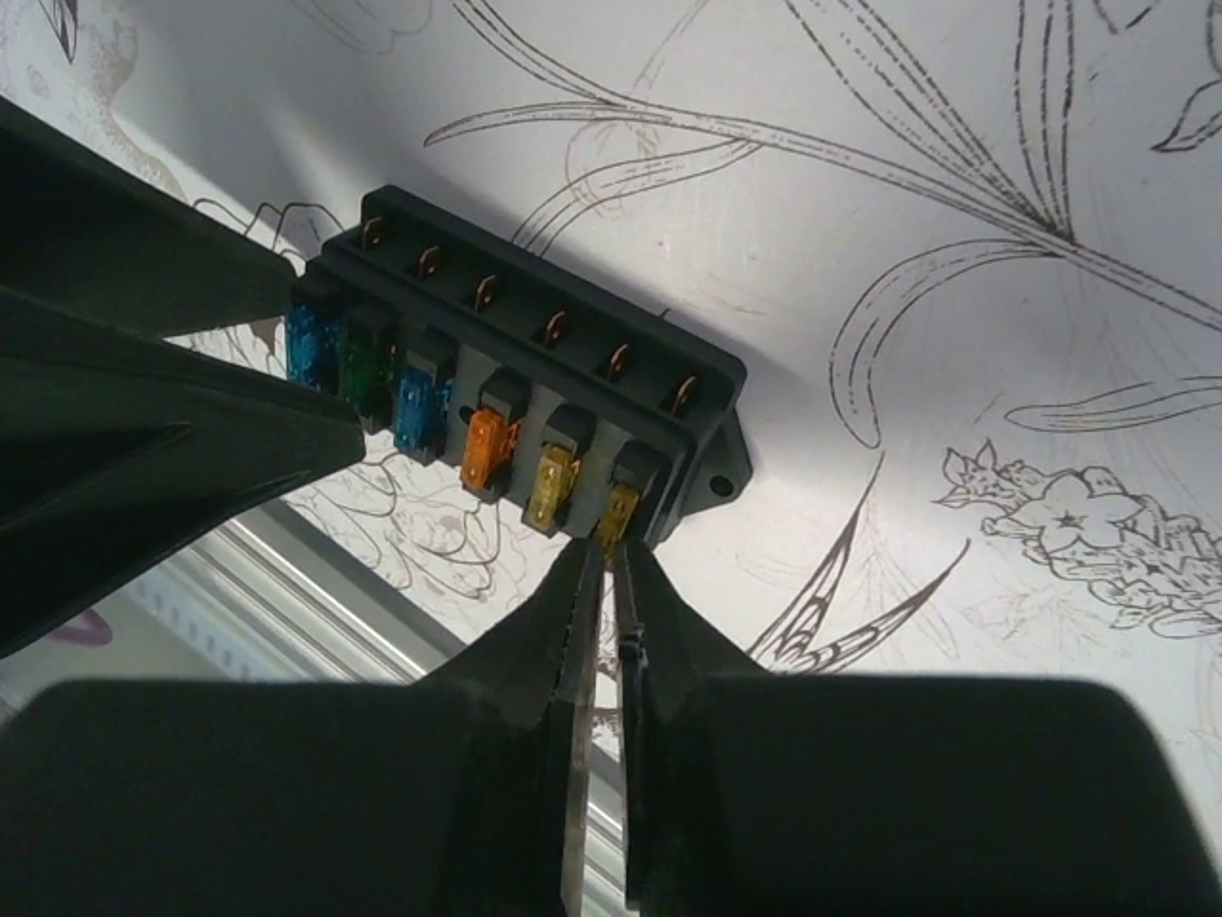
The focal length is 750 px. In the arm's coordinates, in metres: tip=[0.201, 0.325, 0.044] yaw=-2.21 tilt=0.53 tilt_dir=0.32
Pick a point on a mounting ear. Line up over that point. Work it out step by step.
Mounting ear: pixel (724, 476)
Spot straight below the gripper: (608, 528)
Offset right in the picture ≈ 0.017 m
Offset up in the picture ≈ 0.004 m
Picture right, in the arm's axes = (cos(yaw), sin(yaw)) = (cos(-2.21), sin(-2.21)) = (-0.597, -0.803)
Picture up, in the arm's axes = (-sin(yaw), cos(yaw)) = (0.803, -0.597)
Move = offset right × picture right + offset up × picture up = 0.017 × (-0.597, -0.803) + 0.004 × (0.803, -0.597) = (-0.007, -0.016) m
New position = tip + move = (0.201, 0.325) + (-0.007, -0.016) = (0.194, 0.309) m
Distance to move = √((-0.007)² + (-0.016)²) = 0.017 m
Lined up already (within 0.02 m)? 0.017 < 0.02, so yes
